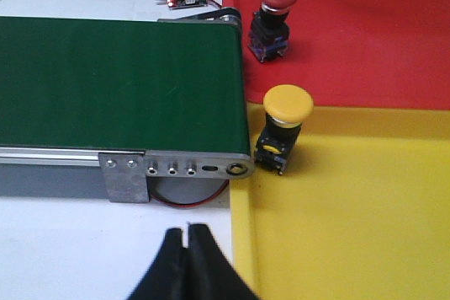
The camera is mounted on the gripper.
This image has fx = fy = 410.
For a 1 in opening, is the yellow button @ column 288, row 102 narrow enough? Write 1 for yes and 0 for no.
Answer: 0
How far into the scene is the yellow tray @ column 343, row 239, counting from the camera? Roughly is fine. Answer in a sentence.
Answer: The camera is separated from the yellow tray @ column 343, row 239 by 13 in.
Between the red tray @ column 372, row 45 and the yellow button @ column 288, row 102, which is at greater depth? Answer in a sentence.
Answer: Ranking the red tray @ column 372, row 45 and the yellow button @ column 288, row 102 by depth, the farther comes out as the red tray.
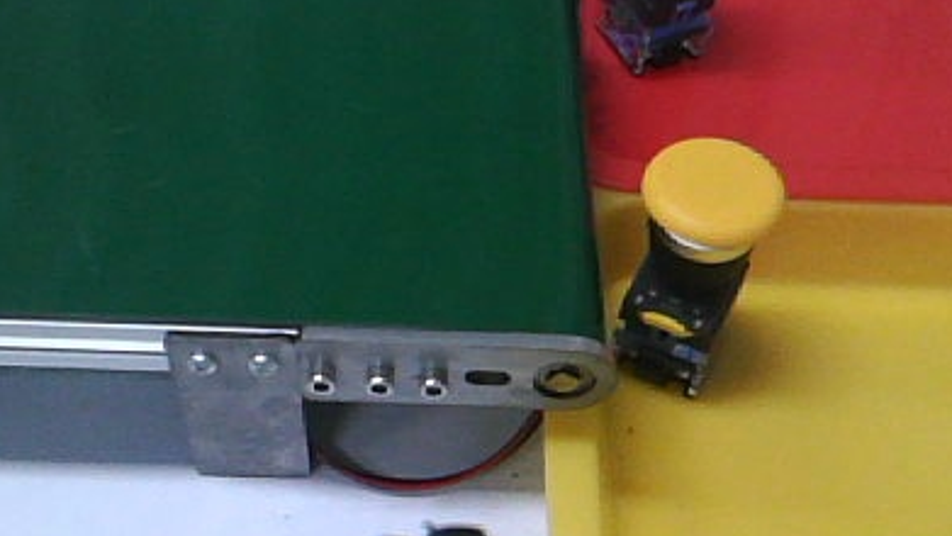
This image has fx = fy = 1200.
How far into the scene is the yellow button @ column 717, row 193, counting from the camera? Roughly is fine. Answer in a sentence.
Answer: The camera is separated from the yellow button @ column 717, row 193 by 13 in.
